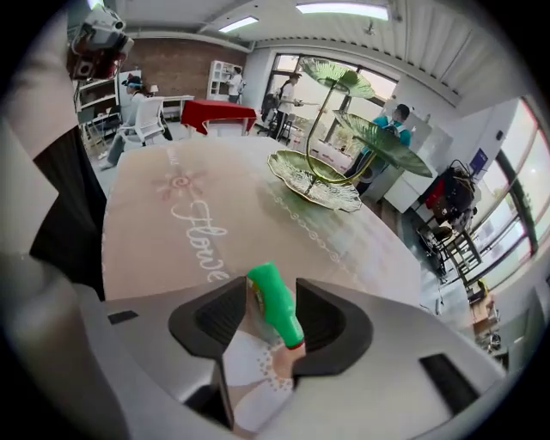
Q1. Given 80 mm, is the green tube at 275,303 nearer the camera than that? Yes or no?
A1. no

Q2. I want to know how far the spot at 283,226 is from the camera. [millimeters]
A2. 219

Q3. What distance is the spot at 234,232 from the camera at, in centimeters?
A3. 18.5

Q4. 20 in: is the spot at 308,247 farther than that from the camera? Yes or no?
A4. no

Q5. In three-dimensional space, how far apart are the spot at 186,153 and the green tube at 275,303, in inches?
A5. 15.6

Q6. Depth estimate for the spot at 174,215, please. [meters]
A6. 0.172

